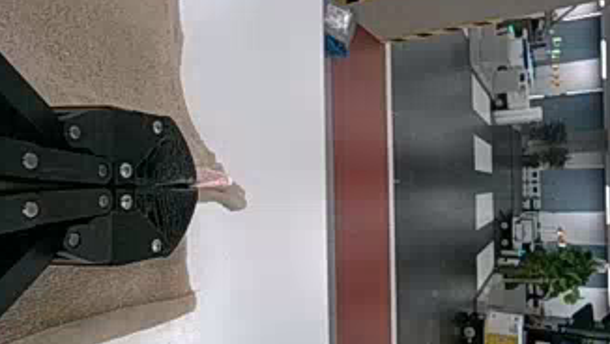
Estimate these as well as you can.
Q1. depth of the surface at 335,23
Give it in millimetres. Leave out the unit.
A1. 2073

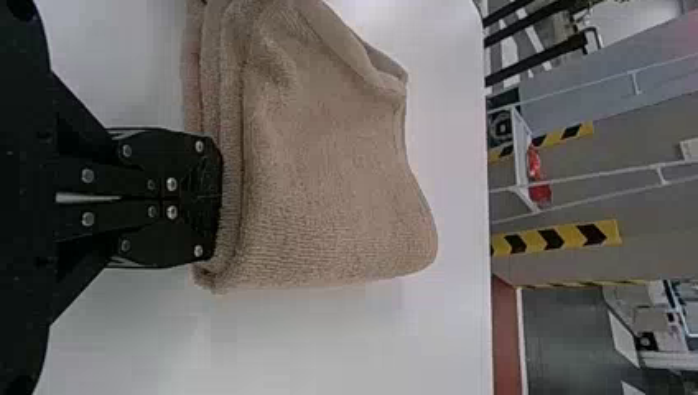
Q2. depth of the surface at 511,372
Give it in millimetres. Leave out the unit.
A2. 2419

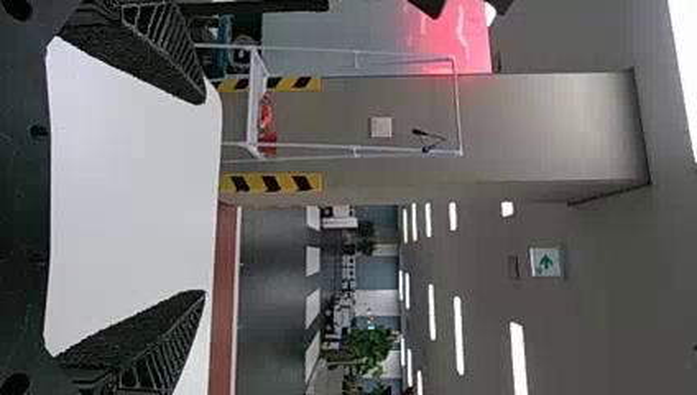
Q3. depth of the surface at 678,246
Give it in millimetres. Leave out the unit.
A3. 1858

